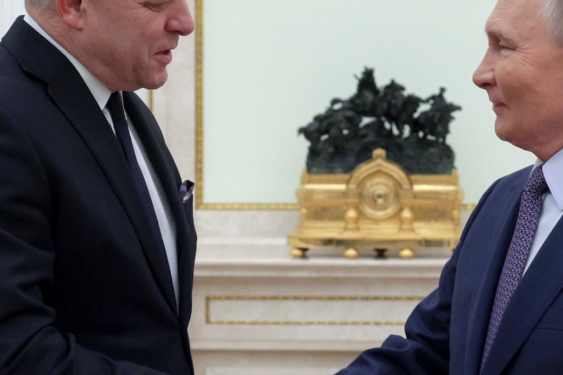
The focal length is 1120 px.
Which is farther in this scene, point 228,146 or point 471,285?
point 228,146

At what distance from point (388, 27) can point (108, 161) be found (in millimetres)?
3158

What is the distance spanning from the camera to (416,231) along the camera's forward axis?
4.52 m

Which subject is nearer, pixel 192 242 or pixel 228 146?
pixel 192 242

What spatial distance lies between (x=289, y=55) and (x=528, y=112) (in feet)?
10.1

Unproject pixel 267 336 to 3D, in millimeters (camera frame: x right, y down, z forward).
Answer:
(-57, 626, 4683)

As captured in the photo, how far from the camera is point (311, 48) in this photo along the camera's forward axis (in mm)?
4878

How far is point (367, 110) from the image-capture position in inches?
181

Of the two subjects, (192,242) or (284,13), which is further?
(284,13)

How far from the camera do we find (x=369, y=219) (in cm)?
454

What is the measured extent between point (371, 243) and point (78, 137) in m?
2.79

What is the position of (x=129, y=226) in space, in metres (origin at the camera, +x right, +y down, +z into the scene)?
(-0.25, 0.06, 1.84)

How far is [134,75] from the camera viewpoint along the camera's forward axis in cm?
201

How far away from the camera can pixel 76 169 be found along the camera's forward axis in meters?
1.82

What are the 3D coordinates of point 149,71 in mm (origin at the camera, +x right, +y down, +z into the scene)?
(-237, -209, 2026)

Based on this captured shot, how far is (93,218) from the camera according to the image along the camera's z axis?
5.90 ft

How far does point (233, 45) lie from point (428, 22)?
85 cm

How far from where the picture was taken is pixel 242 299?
184 inches

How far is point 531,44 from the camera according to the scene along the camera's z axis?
71.8 inches

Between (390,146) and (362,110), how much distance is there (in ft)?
0.62

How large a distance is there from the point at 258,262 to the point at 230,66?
2.96ft
